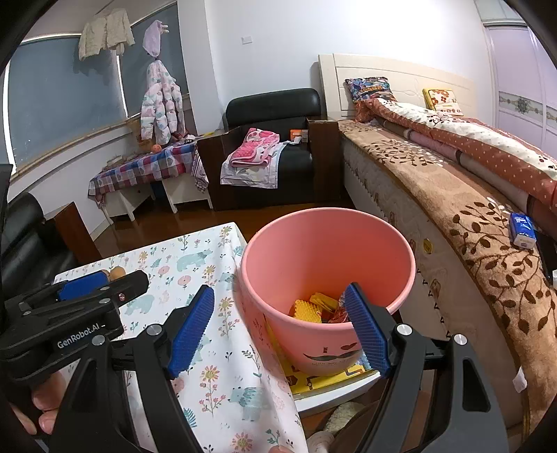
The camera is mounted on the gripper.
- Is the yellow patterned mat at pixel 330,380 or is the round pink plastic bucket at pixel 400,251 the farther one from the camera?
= yellow patterned mat
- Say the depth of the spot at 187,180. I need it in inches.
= 57.8
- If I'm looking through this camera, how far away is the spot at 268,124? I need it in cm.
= 156.6
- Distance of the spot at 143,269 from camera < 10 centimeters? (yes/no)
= no
